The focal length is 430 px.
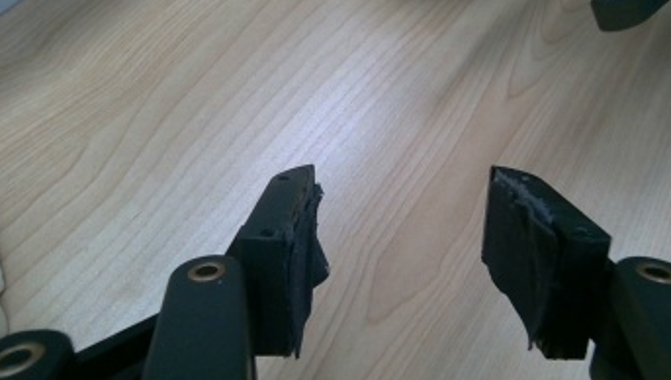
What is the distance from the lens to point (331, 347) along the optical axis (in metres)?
0.152

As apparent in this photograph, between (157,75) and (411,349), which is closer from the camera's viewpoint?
(411,349)

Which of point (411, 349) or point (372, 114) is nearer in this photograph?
point (411, 349)

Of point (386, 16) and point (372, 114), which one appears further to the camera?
point (386, 16)

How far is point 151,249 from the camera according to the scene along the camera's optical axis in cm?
16.0

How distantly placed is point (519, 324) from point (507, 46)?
0.140 metres

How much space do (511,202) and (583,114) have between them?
15.0 cm

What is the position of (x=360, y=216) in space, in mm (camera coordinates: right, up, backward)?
(11, -11, -173)

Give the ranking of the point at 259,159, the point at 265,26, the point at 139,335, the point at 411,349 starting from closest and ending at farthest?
the point at 139,335 < the point at 411,349 < the point at 259,159 < the point at 265,26

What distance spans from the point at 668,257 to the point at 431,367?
0.122 m

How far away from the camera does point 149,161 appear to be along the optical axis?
0.173m

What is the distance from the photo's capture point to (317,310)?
0.515ft

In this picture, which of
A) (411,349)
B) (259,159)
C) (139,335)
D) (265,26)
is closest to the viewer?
(139,335)

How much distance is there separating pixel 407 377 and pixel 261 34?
162mm

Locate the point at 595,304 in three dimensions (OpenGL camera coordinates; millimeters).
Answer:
(47, -20, -73)

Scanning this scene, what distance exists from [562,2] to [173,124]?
218 mm

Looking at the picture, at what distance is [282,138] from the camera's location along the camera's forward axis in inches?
7.19

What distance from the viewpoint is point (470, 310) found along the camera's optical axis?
0.162 meters

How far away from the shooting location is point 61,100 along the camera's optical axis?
7.05 inches

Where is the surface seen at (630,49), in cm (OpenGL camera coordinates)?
(16.5, 7.8, -22.6)

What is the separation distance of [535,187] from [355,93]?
0.398 ft

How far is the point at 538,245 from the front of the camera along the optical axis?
7.7 cm

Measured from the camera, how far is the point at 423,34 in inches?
8.39
